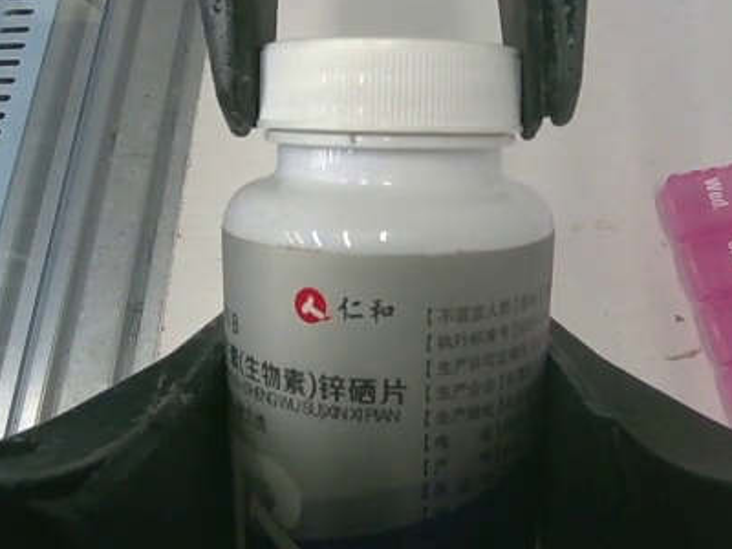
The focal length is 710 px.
Q: Do you know how wide the white cap at column 352, row 86 is? Reply in plain English.
A: The white cap at column 352, row 86: about 1.2cm.
Q: how far apart the white bottle at column 388, row 257 and the white cap at column 352, row 86
Reply in plain English.
A: roughly 2.2cm
Q: Depth reading at the white cap at column 352, row 86? Reply in plain English.
A: 9.0cm.
Q: Along whichever side is longest, how long is the white cap at column 352, row 86? Reply in plain English.
A: About 3.6cm.
